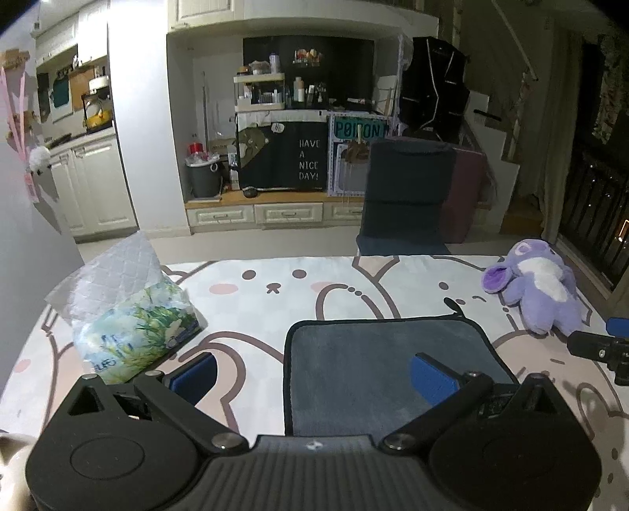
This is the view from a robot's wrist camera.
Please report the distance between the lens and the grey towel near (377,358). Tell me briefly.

Roughly 0.36 m from the viewpoint.

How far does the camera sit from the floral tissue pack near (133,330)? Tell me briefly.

0.30 m.

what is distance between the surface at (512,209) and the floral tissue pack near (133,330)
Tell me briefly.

About 2.85 m, straight-line.

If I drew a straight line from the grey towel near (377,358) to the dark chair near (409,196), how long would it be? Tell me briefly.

0.91 m or so.

